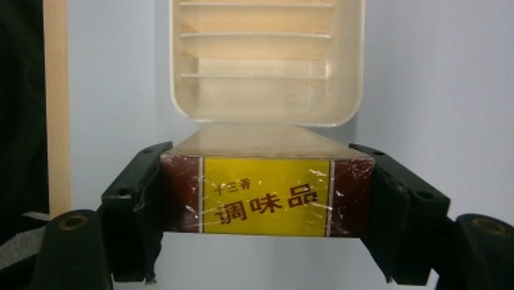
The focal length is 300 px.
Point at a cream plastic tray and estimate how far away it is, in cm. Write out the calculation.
Location: (268, 41)
Edges: (172, 57), (362, 57)
Span in the image = 362 − 172 = 190 px
Actual span ≈ 14.9 cm
Depth = focal length × actual span / span in the image = 300 × 14.9 / 190 = 23.5 cm
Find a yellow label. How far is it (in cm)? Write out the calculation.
Location: (267, 195)
Edges: (203, 194), (328, 198)
Span in the image = √((328 − 203)² + (198 − 194)²) = 125 px
Actual span ≈ 3.5 cm
Depth = focal length × actual span / span in the image = 300 × 3.5 / 125 = 8.4 cm
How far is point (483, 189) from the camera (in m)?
0.312
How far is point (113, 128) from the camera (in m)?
0.304
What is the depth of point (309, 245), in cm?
31.7
